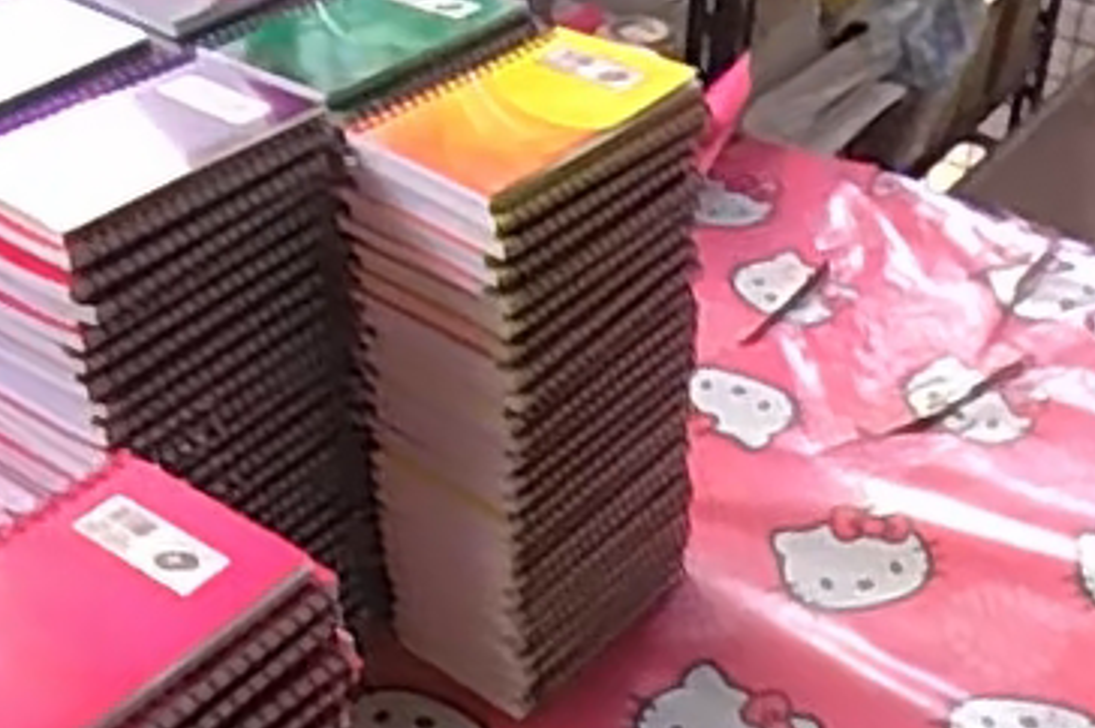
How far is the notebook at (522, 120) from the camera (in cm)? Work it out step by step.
Endpoints: (352, 173), (697, 80)
Physical size ≈ 15.0 cm
Size in the image = √((697 − 352)² + (173 − 80)²) = 357 px
Focal length ≈ 1710 px
Depth = focal length × physical size ÷ size in the image = 1710 × 15.0 ÷ 357 = 71.8 cm
